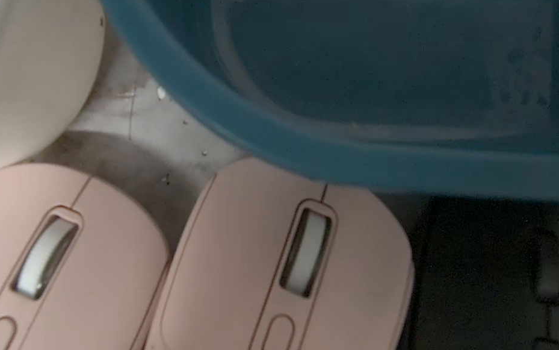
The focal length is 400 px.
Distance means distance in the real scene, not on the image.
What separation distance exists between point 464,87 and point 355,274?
0.203 ft

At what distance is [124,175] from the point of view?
0.120 m

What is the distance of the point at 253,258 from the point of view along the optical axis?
94mm

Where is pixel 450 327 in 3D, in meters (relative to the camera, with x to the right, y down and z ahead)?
(0.041, 0.035, 0.100)

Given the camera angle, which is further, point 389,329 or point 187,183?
point 187,183

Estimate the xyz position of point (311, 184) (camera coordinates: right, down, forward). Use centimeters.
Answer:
(0.7, 0.3, 10.0)

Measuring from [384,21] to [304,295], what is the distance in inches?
3.00

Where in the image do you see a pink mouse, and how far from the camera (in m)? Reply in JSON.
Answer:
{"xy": [269, 337], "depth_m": 0.088}

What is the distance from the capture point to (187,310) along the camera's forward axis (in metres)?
0.090

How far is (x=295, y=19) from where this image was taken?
0.395 feet

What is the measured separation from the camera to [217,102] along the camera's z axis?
56 mm

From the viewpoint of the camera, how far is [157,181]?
12.0 centimetres

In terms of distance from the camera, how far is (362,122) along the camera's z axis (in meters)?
0.119

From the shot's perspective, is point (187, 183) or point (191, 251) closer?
point (191, 251)

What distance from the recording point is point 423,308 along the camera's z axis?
102 millimetres

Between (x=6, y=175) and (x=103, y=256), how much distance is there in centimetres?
3.4

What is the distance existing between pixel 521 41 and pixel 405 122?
0.127 feet
